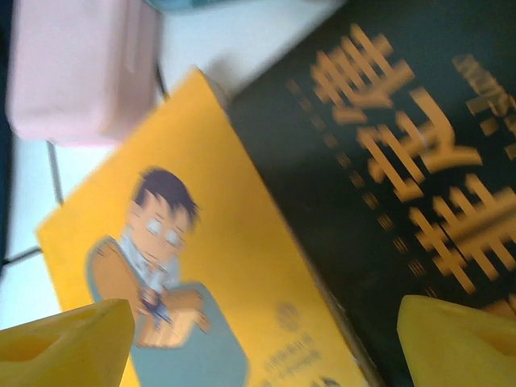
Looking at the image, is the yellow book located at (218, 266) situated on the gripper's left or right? Left.
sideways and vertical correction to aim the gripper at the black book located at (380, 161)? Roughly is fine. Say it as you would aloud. Right thirty-eight millimetres, up thirty-six millimetres.
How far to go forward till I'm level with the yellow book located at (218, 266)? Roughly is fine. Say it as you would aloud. Thirty-six millimetres.
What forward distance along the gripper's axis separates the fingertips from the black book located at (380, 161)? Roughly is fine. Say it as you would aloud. Thirty-one millimetres.
